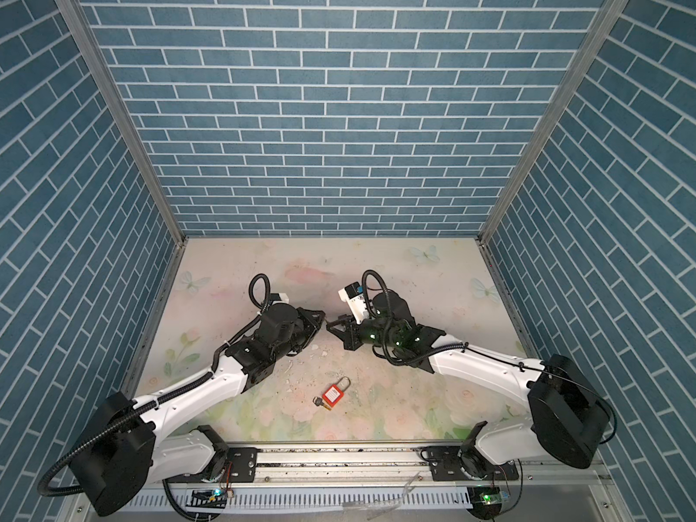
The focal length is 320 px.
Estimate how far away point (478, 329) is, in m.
0.993
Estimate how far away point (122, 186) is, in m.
0.924
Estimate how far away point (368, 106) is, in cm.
89.1
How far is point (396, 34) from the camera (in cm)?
75.5
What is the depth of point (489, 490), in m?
0.737
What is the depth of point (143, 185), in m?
1.036
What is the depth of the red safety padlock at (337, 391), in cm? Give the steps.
Physical span ≈ 9.4 cm
Edges: (325, 403), (349, 379)
Apparent span = sqrt((349 - 325)^2 + (403 - 379)^2) = 34 px
Depth = focal length * physical span / apparent span = 320 * 9.4 / 34 = 88.5 cm
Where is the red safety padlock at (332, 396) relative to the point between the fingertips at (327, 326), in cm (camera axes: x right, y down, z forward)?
1.2, 18.9, 2.9
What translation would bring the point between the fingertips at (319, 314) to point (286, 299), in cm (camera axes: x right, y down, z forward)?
-8.2, -4.1, -3.4
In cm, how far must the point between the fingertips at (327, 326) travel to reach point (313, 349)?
16.6
